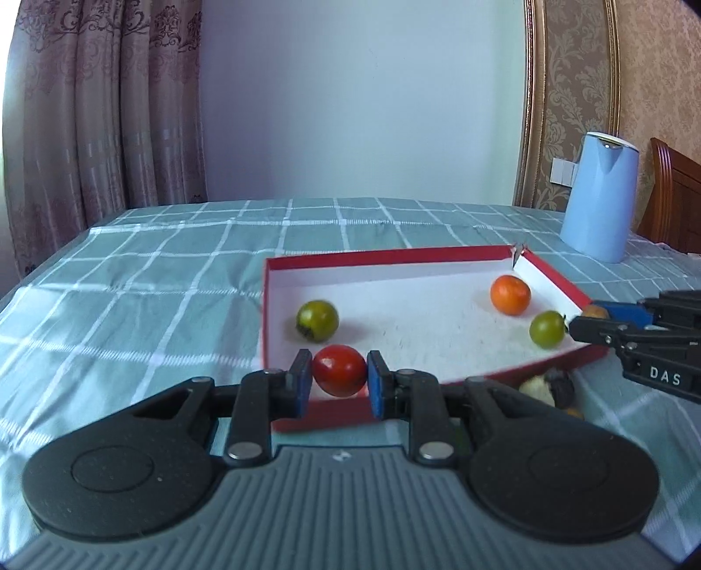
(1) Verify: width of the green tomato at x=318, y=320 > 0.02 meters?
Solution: yes
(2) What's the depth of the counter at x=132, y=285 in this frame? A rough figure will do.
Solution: Its depth is about 0.33 meters.
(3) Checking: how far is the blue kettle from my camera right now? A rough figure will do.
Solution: Looks like 0.44 meters.
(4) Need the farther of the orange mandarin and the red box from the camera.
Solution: I'd go with the red box.
